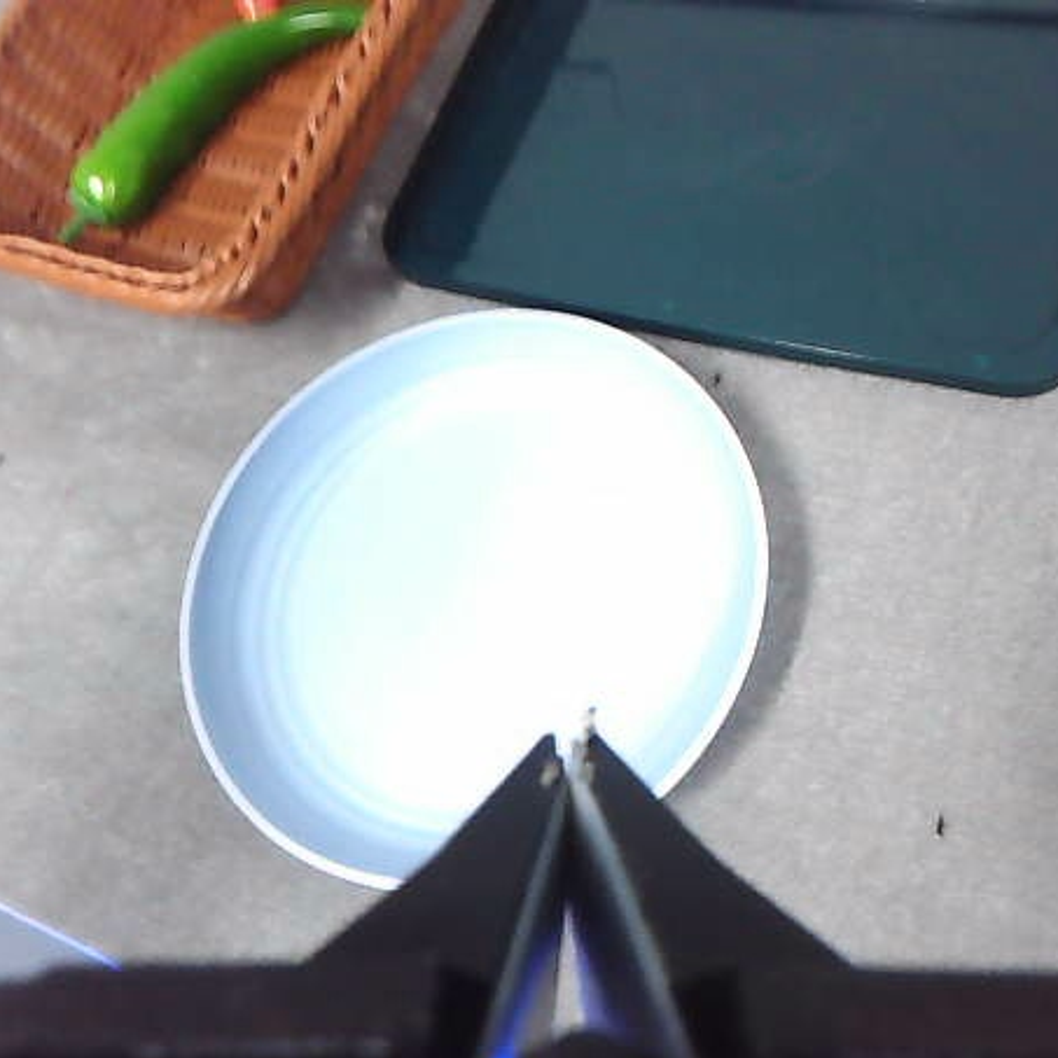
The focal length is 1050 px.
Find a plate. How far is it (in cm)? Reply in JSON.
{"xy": [491, 536], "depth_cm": 37.0}
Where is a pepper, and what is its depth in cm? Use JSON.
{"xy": [117, 181], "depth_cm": 42.3}
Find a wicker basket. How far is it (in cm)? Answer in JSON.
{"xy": [304, 162], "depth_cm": 37.2}
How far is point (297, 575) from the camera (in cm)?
38.5
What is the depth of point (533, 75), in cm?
43.9
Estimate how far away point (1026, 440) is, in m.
0.333
